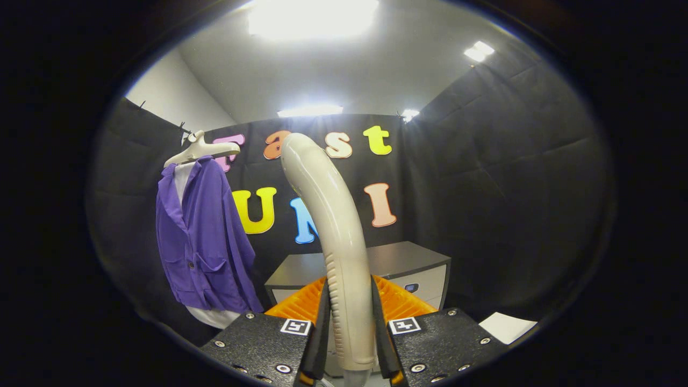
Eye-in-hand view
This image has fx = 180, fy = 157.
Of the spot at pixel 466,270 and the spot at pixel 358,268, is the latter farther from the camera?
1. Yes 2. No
2.
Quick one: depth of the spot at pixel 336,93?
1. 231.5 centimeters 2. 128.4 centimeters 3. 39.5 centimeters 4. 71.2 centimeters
1.
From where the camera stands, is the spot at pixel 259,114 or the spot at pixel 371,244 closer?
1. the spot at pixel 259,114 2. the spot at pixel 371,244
2.
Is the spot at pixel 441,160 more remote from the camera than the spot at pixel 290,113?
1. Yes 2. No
2.
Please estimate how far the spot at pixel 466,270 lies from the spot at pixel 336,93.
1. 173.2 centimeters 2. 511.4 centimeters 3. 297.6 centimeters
3.
